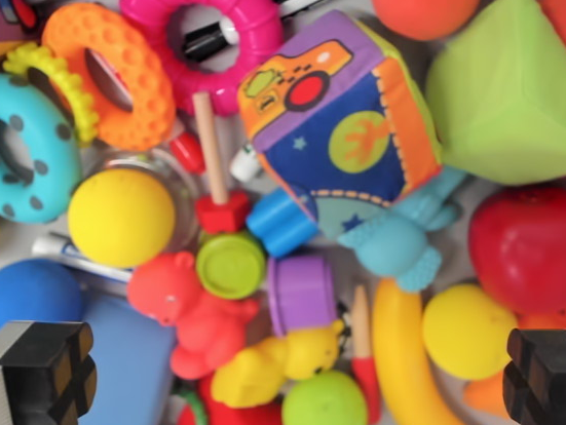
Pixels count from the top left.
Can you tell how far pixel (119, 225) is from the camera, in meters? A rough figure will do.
~0.31m

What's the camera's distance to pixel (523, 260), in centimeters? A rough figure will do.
~29cm

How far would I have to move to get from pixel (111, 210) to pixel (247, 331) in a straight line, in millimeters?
~135mm

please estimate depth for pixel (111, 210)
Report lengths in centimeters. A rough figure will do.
~31cm

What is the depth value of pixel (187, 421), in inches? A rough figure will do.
~16in

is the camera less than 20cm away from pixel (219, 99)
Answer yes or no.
no

